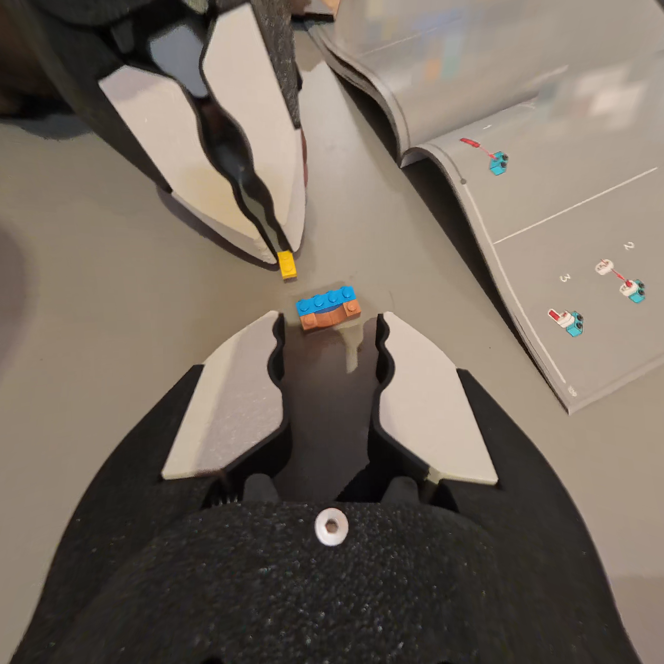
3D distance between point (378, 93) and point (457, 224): 9.7 cm
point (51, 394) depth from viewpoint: 15.1 cm
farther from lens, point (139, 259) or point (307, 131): Point (307, 131)
